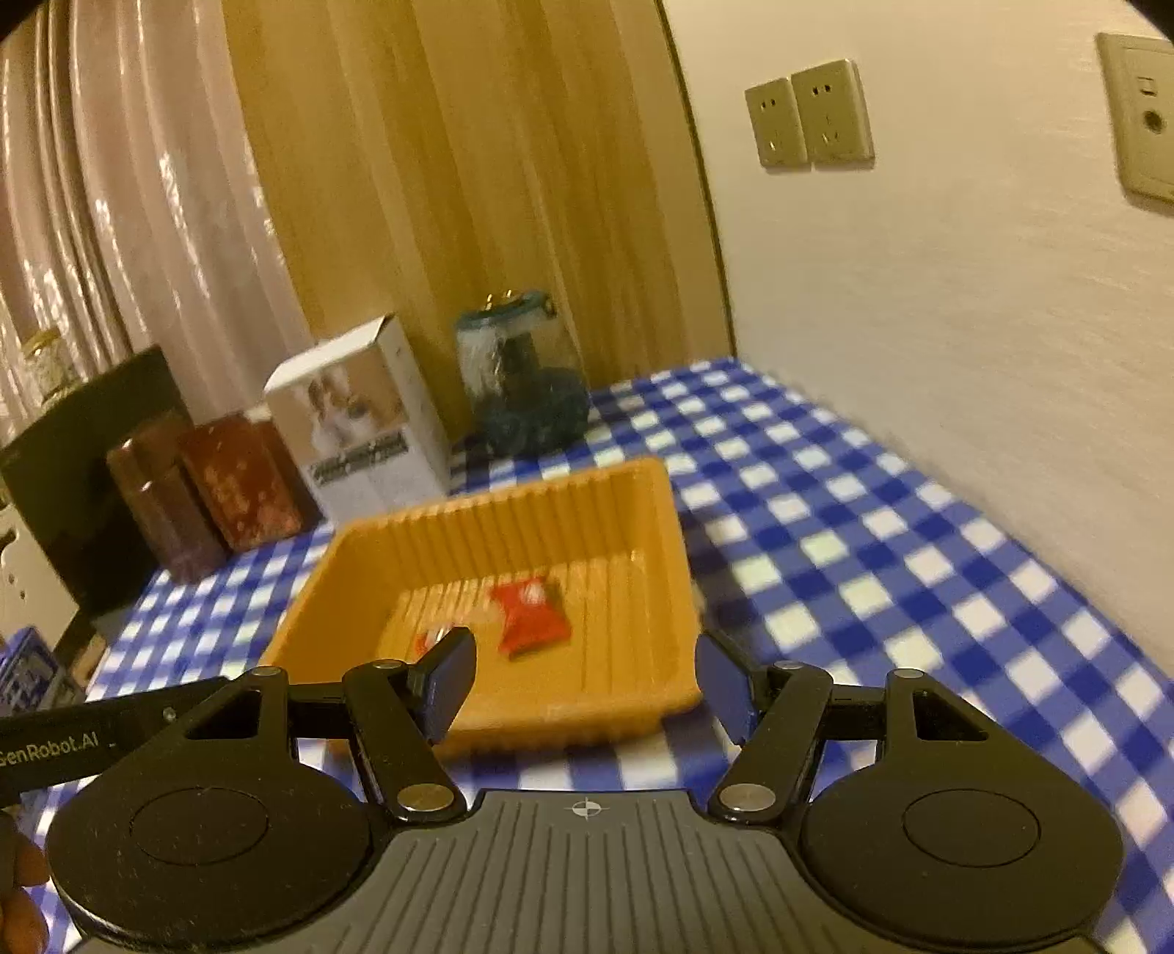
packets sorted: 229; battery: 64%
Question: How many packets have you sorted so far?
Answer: I have sorted 229 packets.

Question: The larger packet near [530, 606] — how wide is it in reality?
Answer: I'd say 4.2 cm.

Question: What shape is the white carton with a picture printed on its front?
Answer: It is a tall rectangular box.

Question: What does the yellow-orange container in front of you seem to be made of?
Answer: Moulded plastic.

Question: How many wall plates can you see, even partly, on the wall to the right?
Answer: There are three wall plates on the wall.

